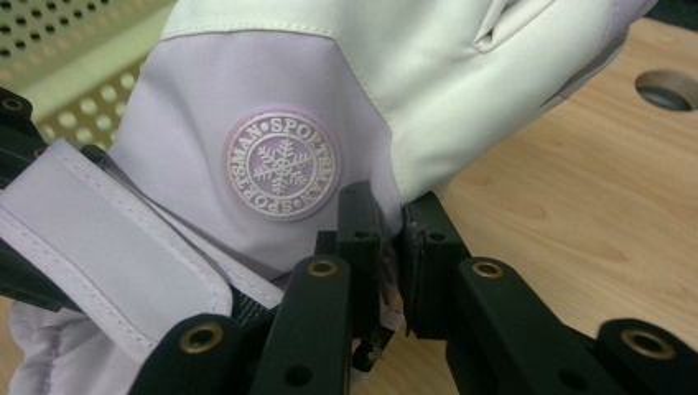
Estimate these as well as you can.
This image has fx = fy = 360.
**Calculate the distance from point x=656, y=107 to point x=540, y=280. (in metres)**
0.18 m

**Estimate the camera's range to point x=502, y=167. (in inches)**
10 in

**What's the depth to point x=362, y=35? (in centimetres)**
8 cm

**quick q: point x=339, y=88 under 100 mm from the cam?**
yes

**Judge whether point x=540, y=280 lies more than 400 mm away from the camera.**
no

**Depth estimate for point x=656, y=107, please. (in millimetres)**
278 mm

